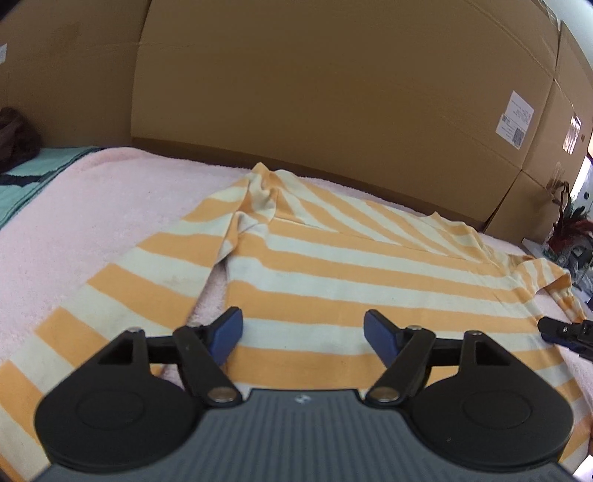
**Question:** Which one is less deep in the scene, the point at [277, 223] or the point at [122, 347]? Answer in JSON.
**Answer:** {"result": "point at [122, 347]"}

**Question:** Which is at less depth: the point at [252, 65] or the pink towel at [93, 208]? Answer in JSON.
**Answer:** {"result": "pink towel at [93, 208]"}

**Question:** So how far away from us is the orange-and-cream striped long-sleeved shirt at [334, 267] in this picture? I need it in centimeters. Answer in JSON.
**Answer:** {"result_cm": 23.3}

**Question:** Measure how far the orange-and-cream striped long-sleeved shirt at [334, 267] and the pink towel at [93, 208] are from each other. I need it in centimeters. Answer in JSON.
**Answer:** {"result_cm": 24.3}

